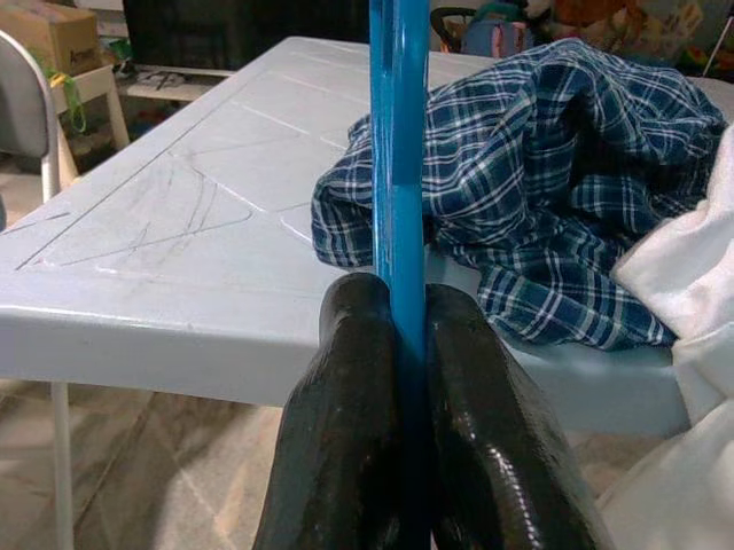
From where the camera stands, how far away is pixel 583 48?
22.3 centimetres

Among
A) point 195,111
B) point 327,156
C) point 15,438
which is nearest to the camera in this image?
point 327,156

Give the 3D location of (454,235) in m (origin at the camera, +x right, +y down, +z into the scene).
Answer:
(0.040, -0.018, 0.222)

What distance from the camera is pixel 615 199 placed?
0.229m

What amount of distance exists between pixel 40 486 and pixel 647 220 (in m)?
1.077

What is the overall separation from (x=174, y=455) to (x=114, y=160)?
2.602ft

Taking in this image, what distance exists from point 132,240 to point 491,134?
183 mm

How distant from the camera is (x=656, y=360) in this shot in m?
0.191

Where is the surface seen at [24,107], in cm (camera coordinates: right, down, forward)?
(-52.6, -25.4, 70.5)

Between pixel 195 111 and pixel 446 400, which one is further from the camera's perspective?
pixel 195 111

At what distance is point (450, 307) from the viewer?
0.257ft

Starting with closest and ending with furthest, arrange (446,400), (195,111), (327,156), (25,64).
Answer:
(446,400) → (327,156) → (195,111) → (25,64)

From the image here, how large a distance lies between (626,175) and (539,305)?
0.311ft

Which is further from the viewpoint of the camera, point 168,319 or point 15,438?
point 15,438

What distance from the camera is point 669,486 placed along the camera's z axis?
199 millimetres

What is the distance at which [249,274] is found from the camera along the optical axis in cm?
21.8

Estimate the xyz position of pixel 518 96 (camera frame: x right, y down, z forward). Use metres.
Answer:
(0.061, -0.074, 0.193)

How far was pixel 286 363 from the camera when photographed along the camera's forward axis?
20.1 cm

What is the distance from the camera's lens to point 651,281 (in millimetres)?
202

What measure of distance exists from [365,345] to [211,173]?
0.279 metres

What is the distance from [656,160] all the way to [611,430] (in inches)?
5.22

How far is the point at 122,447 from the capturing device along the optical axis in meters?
0.942

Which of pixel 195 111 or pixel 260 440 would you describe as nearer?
pixel 195 111
